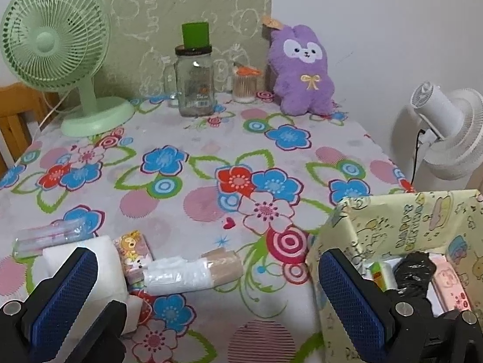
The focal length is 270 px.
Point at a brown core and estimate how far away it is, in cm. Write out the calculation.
Location: (192, 273)
Edge pixels: (183, 258), (189, 292)
Size in the image = √((189 − 183)² + (292 − 258)²) = 35 px
Physical size ≈ 3.2 cm
Distance from the camera = focal length × physical size ÷ size in the image = 270 × 3.2 ÷ 35 = 24.7 cm
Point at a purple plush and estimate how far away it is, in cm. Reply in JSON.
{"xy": [302, 66], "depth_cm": 49.7}
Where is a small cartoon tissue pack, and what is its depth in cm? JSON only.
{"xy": [135, 251], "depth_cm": 25.2}
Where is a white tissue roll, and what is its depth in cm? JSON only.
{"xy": [109, 277], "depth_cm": 20.5}
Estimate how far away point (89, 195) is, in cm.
35.6
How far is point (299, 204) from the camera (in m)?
0.324
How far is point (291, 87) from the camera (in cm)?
50.6
